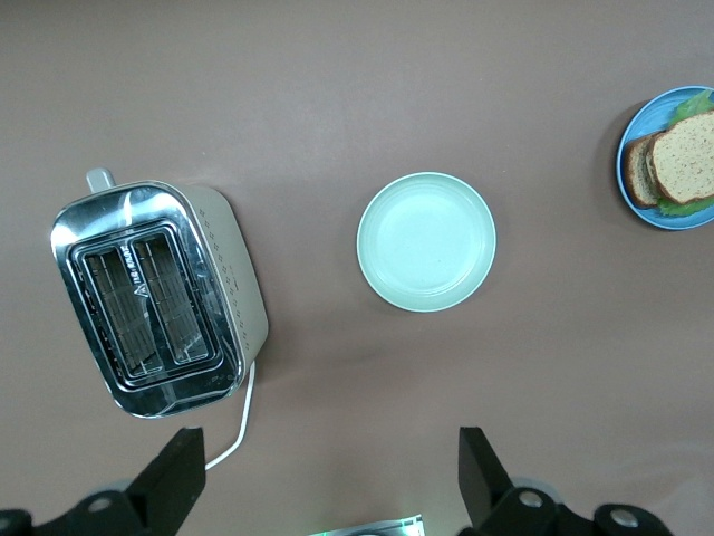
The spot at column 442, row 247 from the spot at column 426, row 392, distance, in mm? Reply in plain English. roughly 229 mm
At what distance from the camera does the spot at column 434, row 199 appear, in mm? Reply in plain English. I'd say 620 mm.
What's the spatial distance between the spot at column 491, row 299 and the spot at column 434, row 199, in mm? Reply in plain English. Around 176 mm, point to point.
